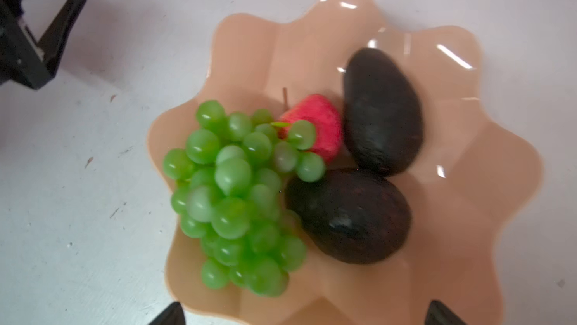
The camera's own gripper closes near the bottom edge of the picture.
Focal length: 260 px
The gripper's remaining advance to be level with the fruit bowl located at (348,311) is 5 centimeters.
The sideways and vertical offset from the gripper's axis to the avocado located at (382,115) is 5 centimeters right and 4 centimeters up.
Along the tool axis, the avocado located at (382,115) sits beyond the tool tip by 11 centimeters.
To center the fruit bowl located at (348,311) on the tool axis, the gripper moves 3 centimeters right and 7 centimeters down.
